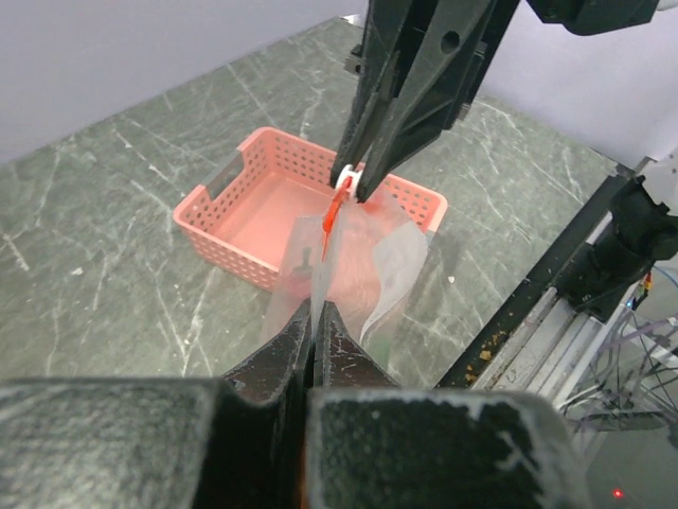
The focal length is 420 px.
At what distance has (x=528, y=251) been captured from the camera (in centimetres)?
60.6

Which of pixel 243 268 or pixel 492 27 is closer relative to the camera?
pixel 492 27

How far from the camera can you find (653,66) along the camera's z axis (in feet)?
2.177

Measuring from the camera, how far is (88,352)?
483mm

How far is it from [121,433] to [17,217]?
0.717 meters

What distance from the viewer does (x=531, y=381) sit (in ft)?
1.613

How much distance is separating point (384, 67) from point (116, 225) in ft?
1.732

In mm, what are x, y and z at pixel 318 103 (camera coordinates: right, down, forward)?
(-37, -291, 785)

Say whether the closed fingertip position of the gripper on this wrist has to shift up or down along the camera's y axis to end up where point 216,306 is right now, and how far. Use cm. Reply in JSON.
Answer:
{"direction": "down", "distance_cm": 4.4}

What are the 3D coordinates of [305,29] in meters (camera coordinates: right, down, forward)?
(-0.074, -0.522, 0.943)

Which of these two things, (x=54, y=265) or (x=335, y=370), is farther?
(x=54, y=265)

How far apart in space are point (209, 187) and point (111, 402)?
1.767 ft

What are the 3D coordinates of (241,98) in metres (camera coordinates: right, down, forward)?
(-0.183, -0.300, 0.780)

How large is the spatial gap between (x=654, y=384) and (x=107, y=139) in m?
1.236

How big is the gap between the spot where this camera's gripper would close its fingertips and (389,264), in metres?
0.089

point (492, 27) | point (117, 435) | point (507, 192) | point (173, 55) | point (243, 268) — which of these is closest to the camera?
point (117, 435)

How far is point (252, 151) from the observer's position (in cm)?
59.7

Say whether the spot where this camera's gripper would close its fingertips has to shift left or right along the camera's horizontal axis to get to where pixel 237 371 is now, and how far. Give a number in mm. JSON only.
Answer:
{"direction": "left", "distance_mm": 22}

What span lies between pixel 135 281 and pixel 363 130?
45.1cm

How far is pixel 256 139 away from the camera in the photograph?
59.3 centimetres

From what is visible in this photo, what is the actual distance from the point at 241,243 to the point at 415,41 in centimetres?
43.5

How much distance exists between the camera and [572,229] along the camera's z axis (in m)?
0.641

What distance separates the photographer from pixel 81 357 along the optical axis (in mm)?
479

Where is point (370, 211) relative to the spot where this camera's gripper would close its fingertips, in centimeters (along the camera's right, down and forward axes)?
(1.7, -4.5, 9.1)

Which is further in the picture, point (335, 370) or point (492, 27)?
point (492, 27)

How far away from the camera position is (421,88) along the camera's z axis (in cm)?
18.9

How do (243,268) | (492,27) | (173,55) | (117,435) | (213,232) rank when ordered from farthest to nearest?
(173,55) > (213,232) > (243,268) > (492,27) > (117,435)
